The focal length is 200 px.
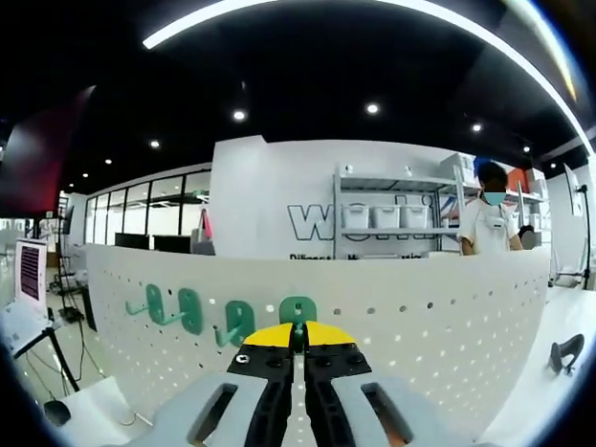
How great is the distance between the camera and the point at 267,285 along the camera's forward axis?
14.6cm

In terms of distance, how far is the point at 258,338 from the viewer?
0.083 metres

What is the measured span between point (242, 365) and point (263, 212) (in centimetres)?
261.7

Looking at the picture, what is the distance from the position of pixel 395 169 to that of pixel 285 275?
2.850 m

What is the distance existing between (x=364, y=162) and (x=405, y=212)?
1.019 meters

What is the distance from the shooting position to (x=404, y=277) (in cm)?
13.3

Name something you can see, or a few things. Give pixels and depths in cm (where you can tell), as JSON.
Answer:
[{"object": "screen", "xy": [33, 270]}, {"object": "mounting plate", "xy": [420, 327], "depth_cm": 12.6}]

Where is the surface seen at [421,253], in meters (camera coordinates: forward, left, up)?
(2.306, -1.633, -0.382)

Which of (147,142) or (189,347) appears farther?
(147,142)

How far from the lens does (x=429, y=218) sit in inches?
94.40

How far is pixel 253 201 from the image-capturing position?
8.204ft

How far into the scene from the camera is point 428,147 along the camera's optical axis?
2.491m

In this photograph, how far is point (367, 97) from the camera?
213.6 cm

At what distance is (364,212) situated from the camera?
1969mm

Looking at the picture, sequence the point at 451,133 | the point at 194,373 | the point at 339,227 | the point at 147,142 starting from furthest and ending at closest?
the point at 147,142 → the point at 451,133 → the point at 339,227 → the point at 194,373

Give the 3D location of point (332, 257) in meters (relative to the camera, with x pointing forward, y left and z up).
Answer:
(2.502, -0.434, -0.433)

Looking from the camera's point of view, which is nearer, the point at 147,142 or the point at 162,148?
the point at 147,142

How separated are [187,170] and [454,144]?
488.9 centimetres
